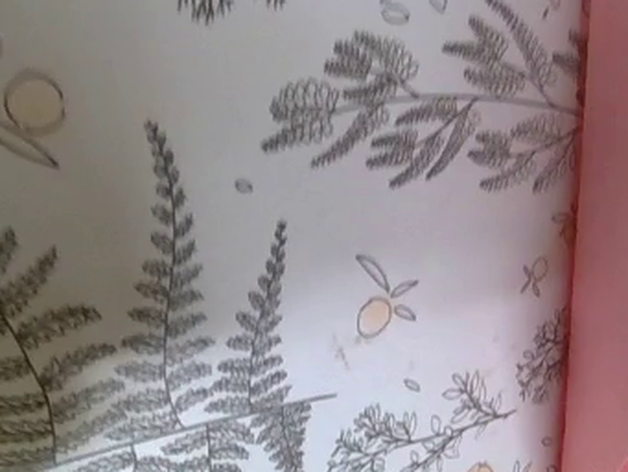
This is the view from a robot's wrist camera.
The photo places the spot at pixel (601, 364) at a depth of 16.7 cm.
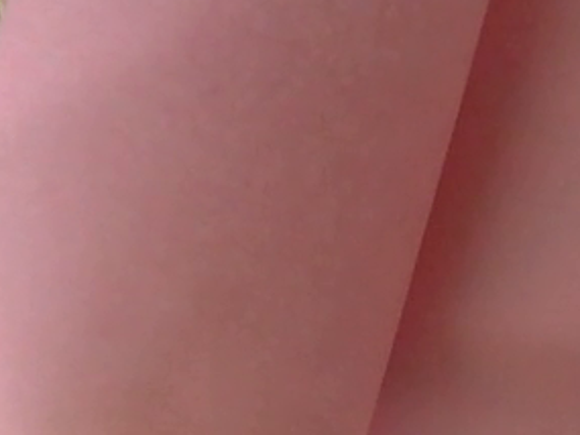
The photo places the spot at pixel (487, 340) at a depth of 8.6 cm.
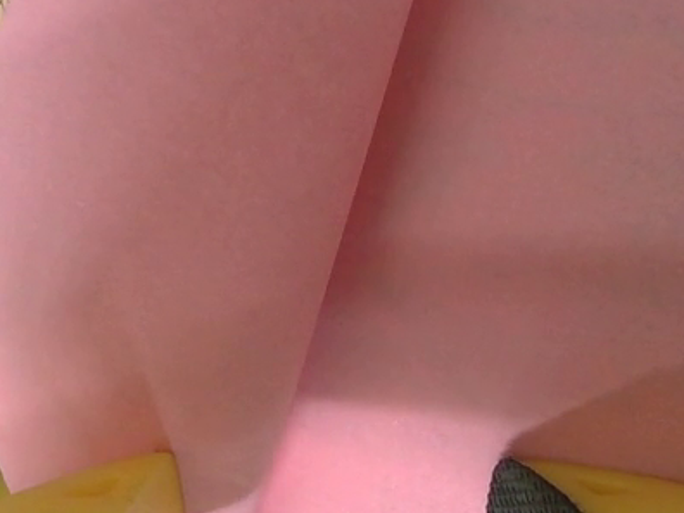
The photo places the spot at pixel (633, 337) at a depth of 7.6 cm.
